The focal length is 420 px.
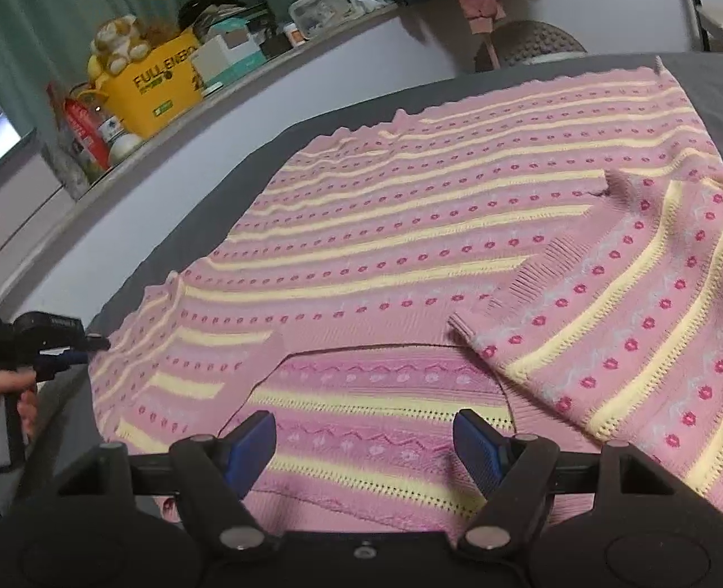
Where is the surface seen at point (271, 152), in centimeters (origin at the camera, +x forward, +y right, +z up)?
(71.3, -16.1, 25.6)

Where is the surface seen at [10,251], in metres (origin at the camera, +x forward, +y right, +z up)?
(0.451, -0.513, 0.072)

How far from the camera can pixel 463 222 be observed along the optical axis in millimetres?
302

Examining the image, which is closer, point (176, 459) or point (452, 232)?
point (176, 459)

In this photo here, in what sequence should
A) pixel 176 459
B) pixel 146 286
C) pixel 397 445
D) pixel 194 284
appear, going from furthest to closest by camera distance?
pixel 146 286 > pixel 194 284 > pixel 397 445 > pixel 176 459

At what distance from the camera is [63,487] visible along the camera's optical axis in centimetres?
6.2

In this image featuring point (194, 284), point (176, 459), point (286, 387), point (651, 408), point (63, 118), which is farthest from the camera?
point (63, 118)

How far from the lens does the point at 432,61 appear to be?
4.650 ft

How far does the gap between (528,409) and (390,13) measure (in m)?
1.428

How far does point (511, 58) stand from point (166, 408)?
1.671 m

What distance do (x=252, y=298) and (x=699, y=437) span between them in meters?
0.334

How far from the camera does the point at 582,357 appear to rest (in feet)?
0.582

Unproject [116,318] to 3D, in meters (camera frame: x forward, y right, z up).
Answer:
(0.491, -0.327, -0.028)

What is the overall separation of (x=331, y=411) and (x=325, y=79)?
3.185 ft

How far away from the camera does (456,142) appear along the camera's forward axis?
0.413 meters

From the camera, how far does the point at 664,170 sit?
0.242 m

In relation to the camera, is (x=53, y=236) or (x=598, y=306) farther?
(x=53, y=236)

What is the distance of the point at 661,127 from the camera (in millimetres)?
280

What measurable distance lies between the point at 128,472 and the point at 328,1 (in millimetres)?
1464

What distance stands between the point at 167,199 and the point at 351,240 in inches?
18.40

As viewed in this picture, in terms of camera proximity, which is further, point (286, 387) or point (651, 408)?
point (286, 387)

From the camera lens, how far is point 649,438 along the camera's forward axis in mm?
134

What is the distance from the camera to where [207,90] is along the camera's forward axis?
106.8cm
